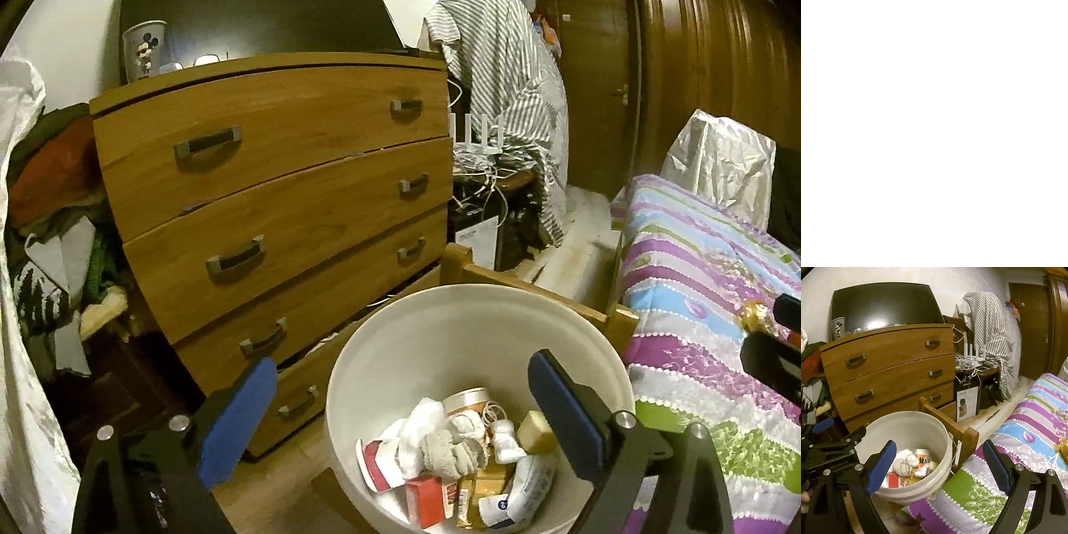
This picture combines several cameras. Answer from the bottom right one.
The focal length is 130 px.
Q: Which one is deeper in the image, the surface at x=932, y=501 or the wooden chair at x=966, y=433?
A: wooden chair at x=966, y=433
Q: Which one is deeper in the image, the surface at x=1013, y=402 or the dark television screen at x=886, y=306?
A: surface at x=1013, y=402
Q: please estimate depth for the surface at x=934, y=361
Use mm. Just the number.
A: 765
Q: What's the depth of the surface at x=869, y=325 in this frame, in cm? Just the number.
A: 61.7
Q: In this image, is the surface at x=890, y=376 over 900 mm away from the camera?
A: No.
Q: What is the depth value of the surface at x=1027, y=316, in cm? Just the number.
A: 152.8
